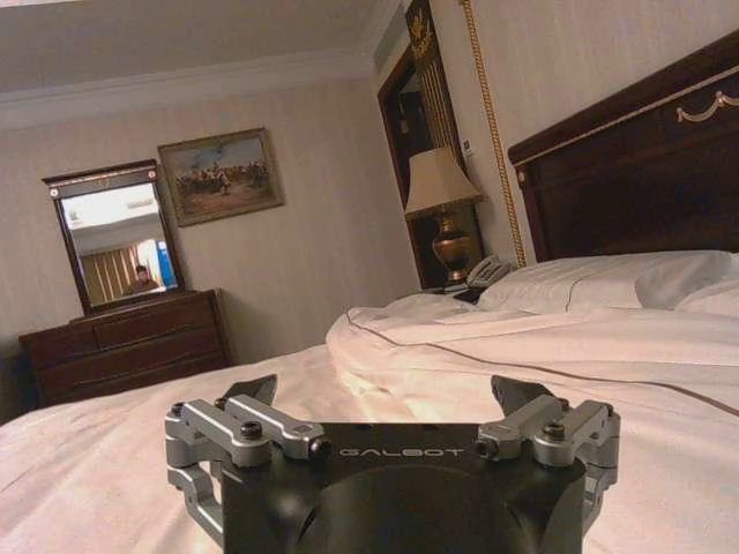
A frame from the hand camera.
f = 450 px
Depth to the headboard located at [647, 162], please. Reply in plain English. The headboard located at [647, 162] appears at a camera distance of 1.34 m.
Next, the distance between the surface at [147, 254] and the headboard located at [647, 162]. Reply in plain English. The 3D distance between the surface at [147, 254] and the headboard located at [647, 162] comes to 3.00 m.
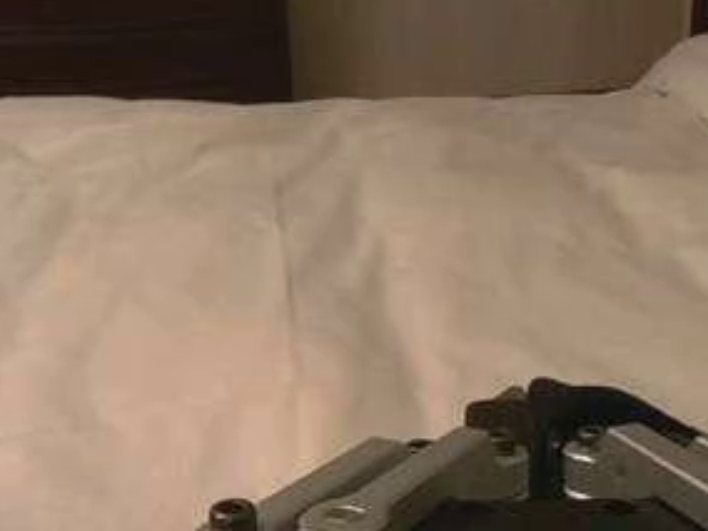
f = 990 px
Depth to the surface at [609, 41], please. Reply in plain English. The surface at [609, 41] appears at a camera distance of 3.45 m.
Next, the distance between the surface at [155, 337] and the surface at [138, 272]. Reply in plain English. The 3D distance between the surface at [155, 337] and the surface at [138, 272] comes to 0.13 m.
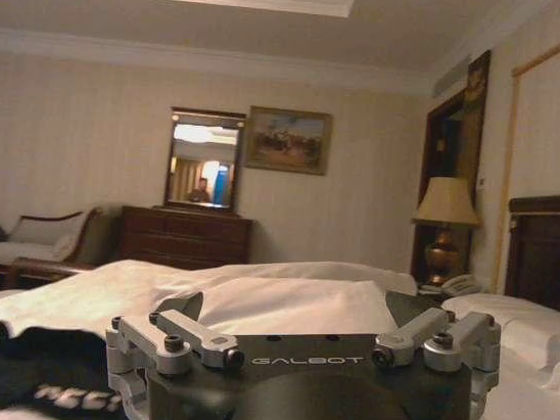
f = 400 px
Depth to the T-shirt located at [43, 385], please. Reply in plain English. The T-shirt located at [43, 385] appears at a camera distance of 0.65 m.
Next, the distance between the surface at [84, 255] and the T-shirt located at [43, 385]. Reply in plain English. The 3D distance between the surface at [84, 255] and the T-shirt located at [43, 385] comes to 2.87 m.
